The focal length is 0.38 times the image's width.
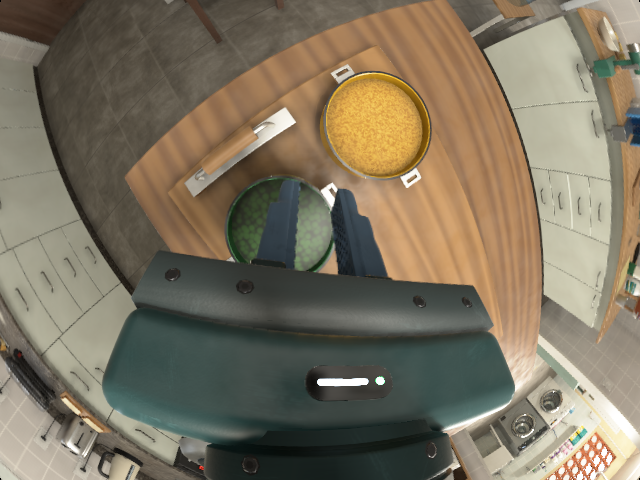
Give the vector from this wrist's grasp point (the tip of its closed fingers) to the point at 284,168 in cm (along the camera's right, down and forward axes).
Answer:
(-4.2, -6.4, 14.2)

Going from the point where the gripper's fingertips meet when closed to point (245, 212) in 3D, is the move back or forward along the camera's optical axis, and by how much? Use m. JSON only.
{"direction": "forward", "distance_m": 0.119}

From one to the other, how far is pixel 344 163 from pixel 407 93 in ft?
0.407

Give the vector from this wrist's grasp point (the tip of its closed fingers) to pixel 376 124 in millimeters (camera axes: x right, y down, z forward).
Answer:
(68, -107, 101)

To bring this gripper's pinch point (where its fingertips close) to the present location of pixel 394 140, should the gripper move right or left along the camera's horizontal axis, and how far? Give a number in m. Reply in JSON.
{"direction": "right", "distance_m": 0.091}

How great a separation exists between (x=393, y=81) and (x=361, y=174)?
123 mm

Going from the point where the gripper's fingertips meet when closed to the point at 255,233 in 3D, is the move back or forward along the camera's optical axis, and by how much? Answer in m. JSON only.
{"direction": "forward", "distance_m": 0.127}

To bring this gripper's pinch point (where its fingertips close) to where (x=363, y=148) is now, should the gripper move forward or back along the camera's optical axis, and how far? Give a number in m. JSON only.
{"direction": "forward", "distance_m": 0.108}

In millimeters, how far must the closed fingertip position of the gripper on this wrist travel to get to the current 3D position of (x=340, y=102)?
160

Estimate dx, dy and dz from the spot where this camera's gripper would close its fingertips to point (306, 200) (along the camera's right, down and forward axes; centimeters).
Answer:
(-1.3, -1.9, 12.1)

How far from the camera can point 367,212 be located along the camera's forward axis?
0.319 m

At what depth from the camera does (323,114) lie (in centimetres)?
23.5

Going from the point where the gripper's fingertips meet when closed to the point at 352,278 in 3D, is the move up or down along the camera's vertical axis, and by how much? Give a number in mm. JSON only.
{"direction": "down", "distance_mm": 38}

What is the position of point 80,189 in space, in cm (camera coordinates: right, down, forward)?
(-157.3, -33.2, 99.1)

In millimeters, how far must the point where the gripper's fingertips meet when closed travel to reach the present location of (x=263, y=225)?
141

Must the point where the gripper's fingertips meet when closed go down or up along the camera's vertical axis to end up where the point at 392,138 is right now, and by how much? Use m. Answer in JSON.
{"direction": "up", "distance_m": 0.093}

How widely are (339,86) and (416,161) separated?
4.81 inches

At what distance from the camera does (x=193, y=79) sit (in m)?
0.921

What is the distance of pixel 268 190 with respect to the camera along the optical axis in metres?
0.265

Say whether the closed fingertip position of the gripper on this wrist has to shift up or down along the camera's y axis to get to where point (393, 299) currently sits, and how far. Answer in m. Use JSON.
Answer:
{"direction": "down", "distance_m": 0.044}
